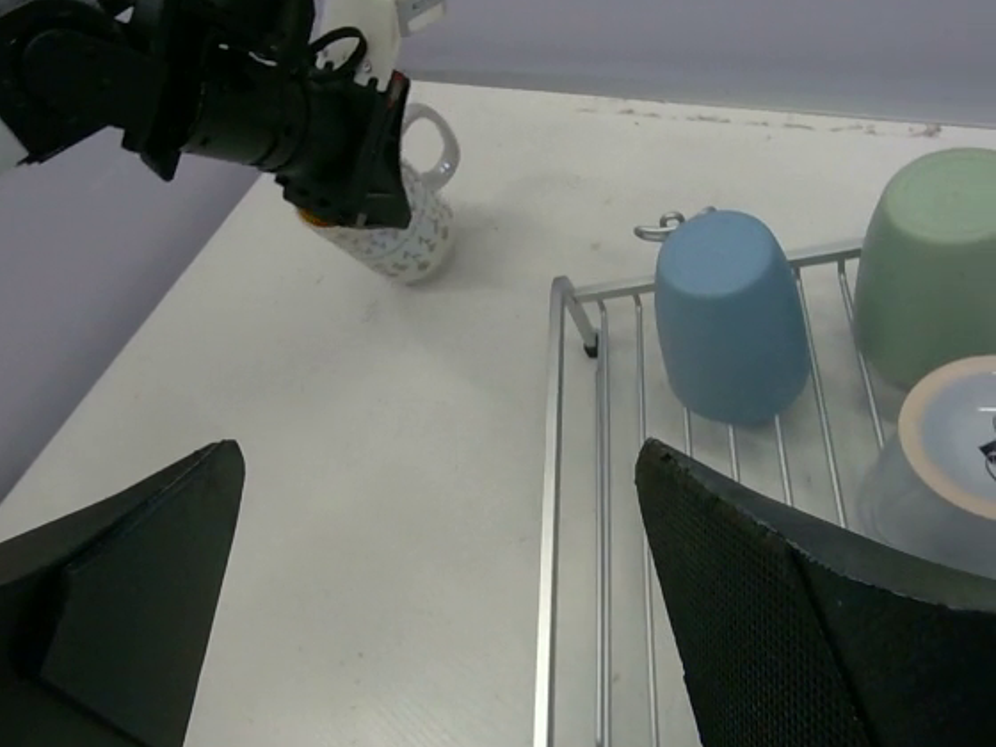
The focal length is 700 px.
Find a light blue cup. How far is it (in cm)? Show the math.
Position in the image: (730, 310)
Edge pixels: (658, 333), (799, 305)
Apparent size = √((799 − 658)² + (333 − 305)²) = 144 px
Real size ≈ 6.6 cm
Distance = focal length × real size / apparent size = 700 × 6.6 / 144 = 32.1 cm
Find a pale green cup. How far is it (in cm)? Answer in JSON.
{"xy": [927, 271], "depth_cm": 29.2}
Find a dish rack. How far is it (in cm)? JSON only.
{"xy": [808, 457], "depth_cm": 40.6}
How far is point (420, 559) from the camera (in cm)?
48.3
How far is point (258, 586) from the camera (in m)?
0.532
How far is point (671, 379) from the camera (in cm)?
39.4
